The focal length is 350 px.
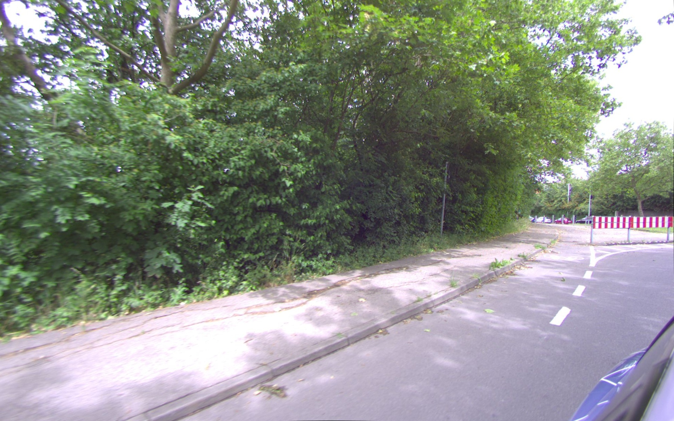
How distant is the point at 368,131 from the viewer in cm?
933

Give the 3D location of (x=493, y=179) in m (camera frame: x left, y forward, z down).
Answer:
(-6.51, 14.09, -1.05)

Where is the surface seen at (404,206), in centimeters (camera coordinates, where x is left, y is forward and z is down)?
(-200, 965, 0)

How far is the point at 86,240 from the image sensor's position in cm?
519

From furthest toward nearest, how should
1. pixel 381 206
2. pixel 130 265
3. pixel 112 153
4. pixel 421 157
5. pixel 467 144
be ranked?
pixel 467 144, pixel 421 157, pixel 381 206, pixel 112 153, pixel 130 265

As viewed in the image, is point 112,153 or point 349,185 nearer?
point 112,153

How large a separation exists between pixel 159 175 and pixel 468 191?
11578 mm

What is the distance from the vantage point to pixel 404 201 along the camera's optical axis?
31.8 ft

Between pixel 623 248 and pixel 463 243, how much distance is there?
261 inches

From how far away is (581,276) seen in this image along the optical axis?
24.2ft

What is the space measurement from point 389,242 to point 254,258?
494cm

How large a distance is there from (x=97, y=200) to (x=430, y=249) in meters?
8.11

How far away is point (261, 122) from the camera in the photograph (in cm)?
621

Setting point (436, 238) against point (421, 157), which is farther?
point (421, 157)

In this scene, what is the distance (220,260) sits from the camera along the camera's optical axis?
565cm

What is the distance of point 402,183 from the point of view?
9744 millimetres

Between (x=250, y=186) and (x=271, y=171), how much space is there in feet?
1.72

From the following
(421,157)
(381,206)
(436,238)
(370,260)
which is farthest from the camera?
(421,157)

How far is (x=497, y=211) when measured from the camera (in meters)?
16.6

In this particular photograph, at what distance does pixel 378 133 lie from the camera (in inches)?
358

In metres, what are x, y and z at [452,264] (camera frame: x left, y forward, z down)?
(-2.67, 7.76, 1.25)

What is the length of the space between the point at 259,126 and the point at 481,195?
10.7 metres
